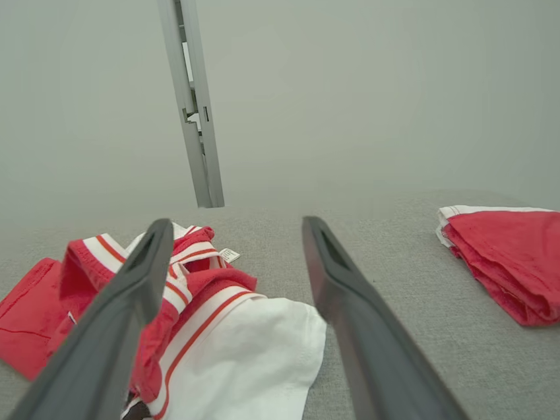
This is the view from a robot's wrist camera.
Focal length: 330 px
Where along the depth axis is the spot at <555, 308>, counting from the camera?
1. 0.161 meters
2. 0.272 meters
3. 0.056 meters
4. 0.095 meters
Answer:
2
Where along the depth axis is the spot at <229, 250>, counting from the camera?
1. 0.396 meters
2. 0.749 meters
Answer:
1
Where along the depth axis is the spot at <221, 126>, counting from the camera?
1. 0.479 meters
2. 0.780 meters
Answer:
2
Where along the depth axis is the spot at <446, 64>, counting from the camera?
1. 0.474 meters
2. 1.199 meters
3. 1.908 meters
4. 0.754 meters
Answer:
4
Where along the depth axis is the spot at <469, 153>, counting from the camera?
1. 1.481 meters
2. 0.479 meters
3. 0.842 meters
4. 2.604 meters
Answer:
3
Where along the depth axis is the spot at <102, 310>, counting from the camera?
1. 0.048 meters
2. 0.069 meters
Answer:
2
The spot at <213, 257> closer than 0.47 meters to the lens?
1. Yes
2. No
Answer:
1
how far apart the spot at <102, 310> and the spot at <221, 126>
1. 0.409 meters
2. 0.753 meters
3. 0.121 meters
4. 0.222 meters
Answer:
2
